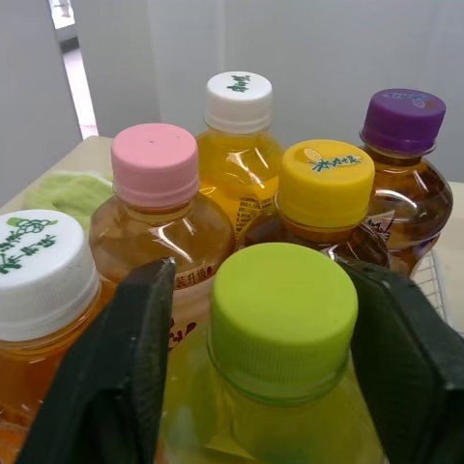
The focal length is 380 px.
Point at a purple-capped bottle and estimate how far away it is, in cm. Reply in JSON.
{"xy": [411, 205], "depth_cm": 17.1}
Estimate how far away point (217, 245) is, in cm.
14.9
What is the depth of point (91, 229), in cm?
15.6
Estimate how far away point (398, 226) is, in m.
0.17
